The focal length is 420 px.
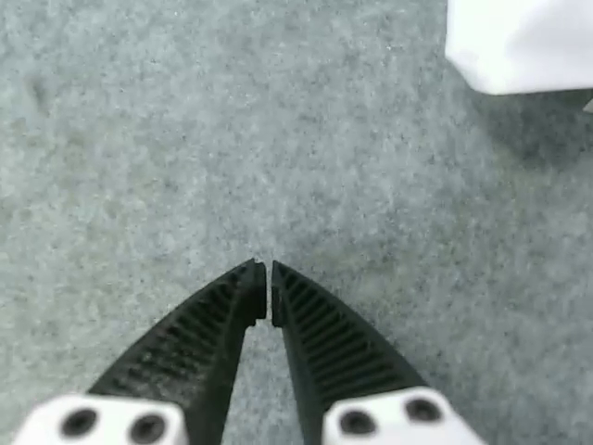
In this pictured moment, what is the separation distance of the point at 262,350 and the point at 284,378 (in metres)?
0.011

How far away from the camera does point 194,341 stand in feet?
0.313

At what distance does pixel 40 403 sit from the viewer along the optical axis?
0.140m

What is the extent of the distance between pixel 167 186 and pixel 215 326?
0.215ft

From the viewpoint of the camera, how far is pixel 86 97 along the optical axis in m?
0.155

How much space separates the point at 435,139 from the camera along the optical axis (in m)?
0.147

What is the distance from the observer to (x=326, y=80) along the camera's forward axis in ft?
0.497

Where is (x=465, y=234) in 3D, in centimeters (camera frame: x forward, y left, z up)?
(14.2, -5.8, -0.6)

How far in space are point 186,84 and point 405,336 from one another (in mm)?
116

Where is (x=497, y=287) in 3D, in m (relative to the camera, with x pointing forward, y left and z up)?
(0.139, -0.068, -0.023)

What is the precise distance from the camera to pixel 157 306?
0.467ft

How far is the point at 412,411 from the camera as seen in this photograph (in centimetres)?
7.8

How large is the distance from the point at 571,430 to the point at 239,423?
105mm

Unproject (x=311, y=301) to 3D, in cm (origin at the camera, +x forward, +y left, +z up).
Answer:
(11.2, -0.5, -2.3)

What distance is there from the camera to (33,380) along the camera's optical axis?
0.464ft

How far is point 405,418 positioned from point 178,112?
12.3cm

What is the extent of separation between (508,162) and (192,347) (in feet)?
0.389

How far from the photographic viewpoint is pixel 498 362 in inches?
5.34
